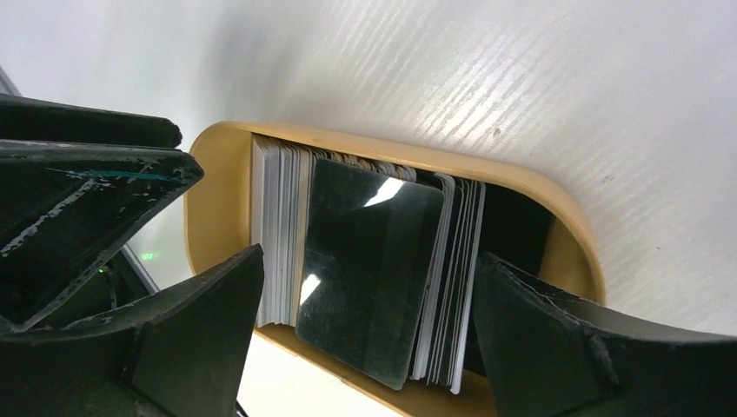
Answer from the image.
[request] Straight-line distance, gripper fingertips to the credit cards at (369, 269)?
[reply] 0.8 cm
